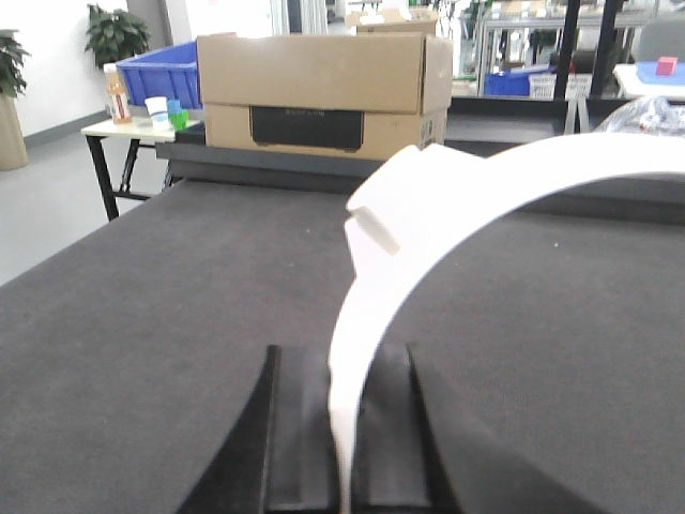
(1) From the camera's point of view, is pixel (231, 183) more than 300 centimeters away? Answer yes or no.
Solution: no
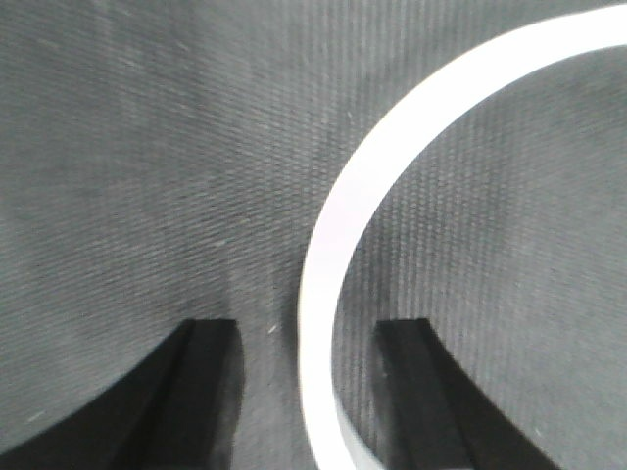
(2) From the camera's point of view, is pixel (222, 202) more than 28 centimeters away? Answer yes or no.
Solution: no
